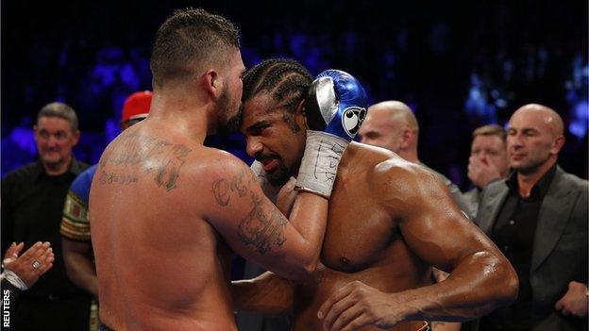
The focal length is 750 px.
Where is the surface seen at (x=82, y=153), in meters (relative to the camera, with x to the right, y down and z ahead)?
(-1.45, -0.08, 5.14)

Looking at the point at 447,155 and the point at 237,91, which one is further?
the point at 447,155

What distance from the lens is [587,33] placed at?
577 centimetres

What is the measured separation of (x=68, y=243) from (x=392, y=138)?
160 centimetres

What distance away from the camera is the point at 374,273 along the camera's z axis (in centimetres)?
170

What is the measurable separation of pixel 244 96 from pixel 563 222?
1.95 metres

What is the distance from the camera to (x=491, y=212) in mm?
3551

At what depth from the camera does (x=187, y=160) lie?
4.85 feet

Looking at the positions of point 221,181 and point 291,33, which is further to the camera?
point 291,33

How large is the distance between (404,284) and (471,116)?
4.07 metres

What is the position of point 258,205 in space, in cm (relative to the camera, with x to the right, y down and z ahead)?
(-7, 8, 151)

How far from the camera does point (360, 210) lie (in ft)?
5.60

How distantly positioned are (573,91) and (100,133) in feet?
11.3

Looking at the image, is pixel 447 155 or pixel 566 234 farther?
pixel 447 155

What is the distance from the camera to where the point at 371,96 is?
5586 millimetres

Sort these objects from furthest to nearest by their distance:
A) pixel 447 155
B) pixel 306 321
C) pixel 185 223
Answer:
1. pixel 447 155
2. pixel 306 321
3. pixel 185 223

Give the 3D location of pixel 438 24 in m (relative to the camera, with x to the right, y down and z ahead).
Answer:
(1.13, -1.10, 5.90)

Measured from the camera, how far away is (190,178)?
1.46 m

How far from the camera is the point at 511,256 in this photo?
335 cm

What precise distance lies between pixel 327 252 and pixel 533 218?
193 cm

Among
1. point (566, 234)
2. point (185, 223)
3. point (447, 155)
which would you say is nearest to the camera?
point (185, 223)

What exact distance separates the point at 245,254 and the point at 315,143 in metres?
0.30

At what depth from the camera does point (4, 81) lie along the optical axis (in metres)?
5.48
